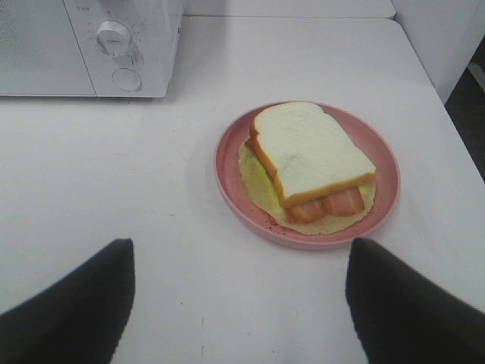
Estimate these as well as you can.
Along the tool axis, the round pink plate located at (x=228, y=162) sits beyond the tool tip by 32.5 centimeters.
Measured along the approach axis, the fingertips are short of the sandwich located at (x=311, y=152) by 29.0 centimeters.
Laterally, the round pink plate located at (x=228, y=162) lies away from the gripper tips by 1.0 centimeters left.
From the hand's current position, the sandwich located at (x=311, y=152) is to the right.
